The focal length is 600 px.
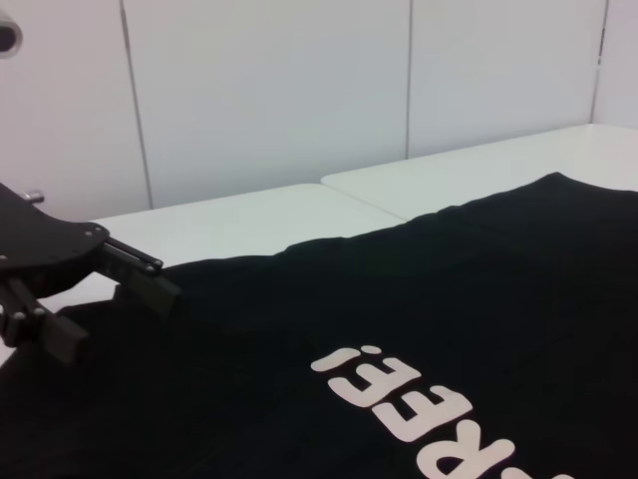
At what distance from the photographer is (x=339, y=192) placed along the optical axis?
0.783 m

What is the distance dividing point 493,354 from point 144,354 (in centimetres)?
23.7

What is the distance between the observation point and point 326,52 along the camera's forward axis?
0.830 metres

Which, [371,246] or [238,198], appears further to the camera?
[238,198]

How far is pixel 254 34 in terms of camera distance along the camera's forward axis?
30.73 inches

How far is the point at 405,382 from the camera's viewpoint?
37.9 centimetres

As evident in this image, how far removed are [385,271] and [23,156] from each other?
0.456 meters

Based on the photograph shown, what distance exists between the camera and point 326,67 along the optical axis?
0.838m

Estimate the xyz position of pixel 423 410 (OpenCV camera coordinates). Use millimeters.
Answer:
(57, 99, 353)

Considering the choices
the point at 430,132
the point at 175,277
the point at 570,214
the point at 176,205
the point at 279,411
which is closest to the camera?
the point at 279,411

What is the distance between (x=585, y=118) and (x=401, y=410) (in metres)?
0.906

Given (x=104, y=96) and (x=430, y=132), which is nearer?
(x=104, y=96)

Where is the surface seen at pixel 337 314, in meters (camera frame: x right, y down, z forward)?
(0.010, 0.057, 0.462)

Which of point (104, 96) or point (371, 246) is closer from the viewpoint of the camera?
point (371, 246)

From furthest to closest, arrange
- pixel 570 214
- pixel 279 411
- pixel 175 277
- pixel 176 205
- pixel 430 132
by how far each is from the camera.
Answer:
pixel 430 132 > pixel 176 205 > pixel 570 214 > pixel 175 277 > pixel 279 411

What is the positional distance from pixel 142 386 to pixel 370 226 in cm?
34.0

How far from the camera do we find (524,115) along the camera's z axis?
102.6 cm

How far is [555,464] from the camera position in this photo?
308 millimetres

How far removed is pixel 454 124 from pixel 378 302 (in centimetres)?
56.5

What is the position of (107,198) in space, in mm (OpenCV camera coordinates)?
(-272, -54, 760)

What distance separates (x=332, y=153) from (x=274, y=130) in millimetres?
99

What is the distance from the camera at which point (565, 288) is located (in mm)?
496

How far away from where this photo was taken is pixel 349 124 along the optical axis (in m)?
0.883
